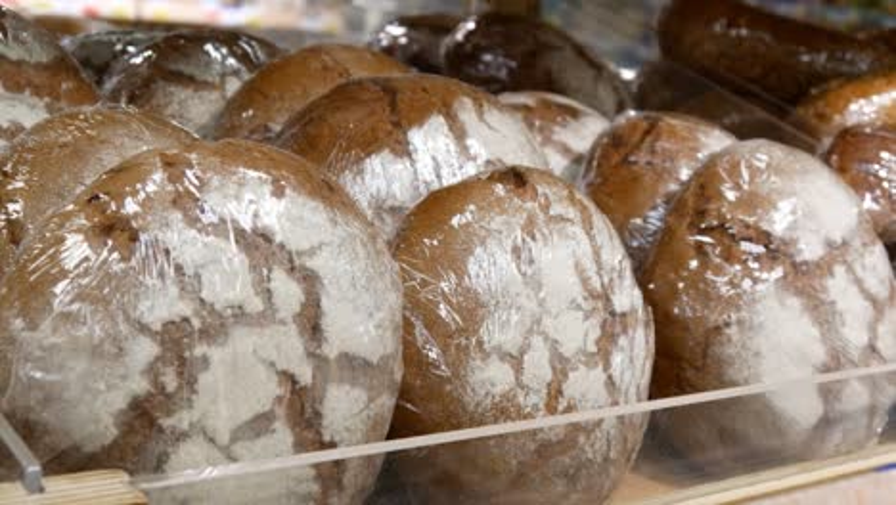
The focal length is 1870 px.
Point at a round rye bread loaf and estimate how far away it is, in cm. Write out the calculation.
Position in the image: (406, 140)
Edge pixels: (274, 142), (531, 136)
Span in the image = sqrt((531 - 274)^2 + (142 - 136)^2) = 257 px
Real span: about 20.0 cm
Depth = focal length * real span / span in the image = 1870 * 20.0 / 257 = 145.5 cm
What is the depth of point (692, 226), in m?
1.477
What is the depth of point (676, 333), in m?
1.469
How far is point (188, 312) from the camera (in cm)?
116.4
